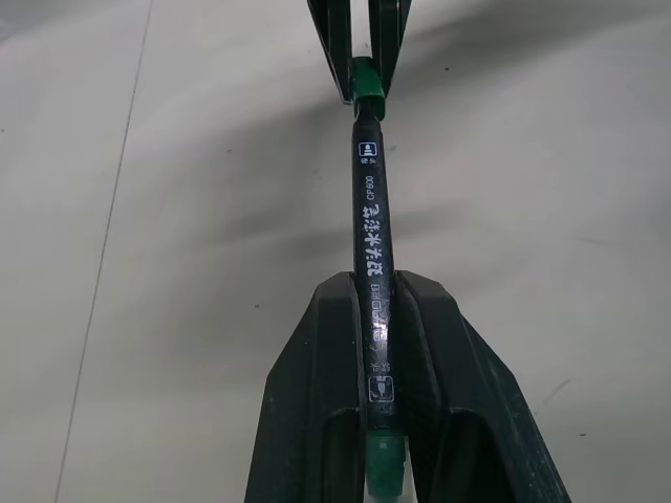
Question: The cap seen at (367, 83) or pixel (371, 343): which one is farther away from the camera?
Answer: the cap seen at (367, 83)

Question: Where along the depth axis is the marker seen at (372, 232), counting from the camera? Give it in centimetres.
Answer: 9.8 centimetres

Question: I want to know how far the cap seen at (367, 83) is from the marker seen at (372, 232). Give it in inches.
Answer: 2.2 inches

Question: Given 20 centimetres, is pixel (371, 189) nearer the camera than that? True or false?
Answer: true

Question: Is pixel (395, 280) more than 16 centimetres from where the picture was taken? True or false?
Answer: false

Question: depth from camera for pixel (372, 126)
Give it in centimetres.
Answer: 11.7 centimetres

